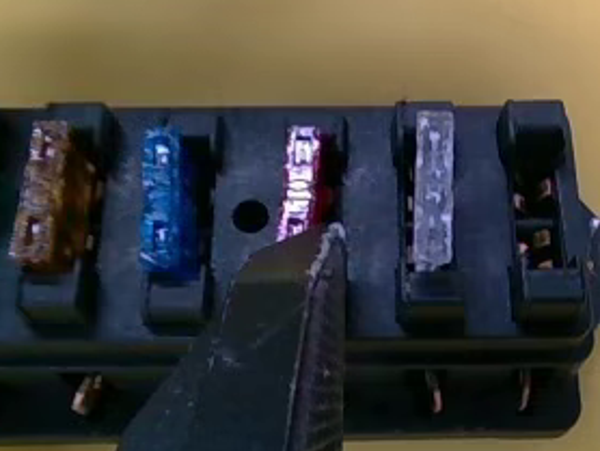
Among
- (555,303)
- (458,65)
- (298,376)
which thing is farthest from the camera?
(458,65)

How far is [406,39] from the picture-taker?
0.15 meters

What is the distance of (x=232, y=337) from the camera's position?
0.07 meters

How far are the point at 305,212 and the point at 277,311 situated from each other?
0.113 feet

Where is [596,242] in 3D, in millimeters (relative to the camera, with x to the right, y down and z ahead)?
(38, 2, 105)

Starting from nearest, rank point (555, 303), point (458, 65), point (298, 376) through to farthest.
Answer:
point (298, 376) < point (555, 303) < point (458, 65)

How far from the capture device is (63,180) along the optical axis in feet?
0.36

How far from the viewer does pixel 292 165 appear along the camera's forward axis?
113mm

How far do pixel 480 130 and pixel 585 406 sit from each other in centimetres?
4.5

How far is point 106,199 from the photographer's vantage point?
0.12m

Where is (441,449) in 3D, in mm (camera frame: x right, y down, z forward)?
(21, 33, 126)

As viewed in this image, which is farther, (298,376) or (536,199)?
(536,199)

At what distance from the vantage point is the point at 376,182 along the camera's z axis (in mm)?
112

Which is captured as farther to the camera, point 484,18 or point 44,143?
point 484,18

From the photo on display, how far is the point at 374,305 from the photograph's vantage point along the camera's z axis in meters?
0.11

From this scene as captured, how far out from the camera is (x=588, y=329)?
107 millimetres

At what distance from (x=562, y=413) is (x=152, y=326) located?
0.192 feet

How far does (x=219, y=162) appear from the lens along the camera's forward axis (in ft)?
0.39

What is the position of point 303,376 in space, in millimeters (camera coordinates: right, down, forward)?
(0, 12, 70)

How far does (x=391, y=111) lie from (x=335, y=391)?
0.05 m

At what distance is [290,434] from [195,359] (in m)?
0.01

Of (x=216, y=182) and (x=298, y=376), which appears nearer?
(x=298, y=376)
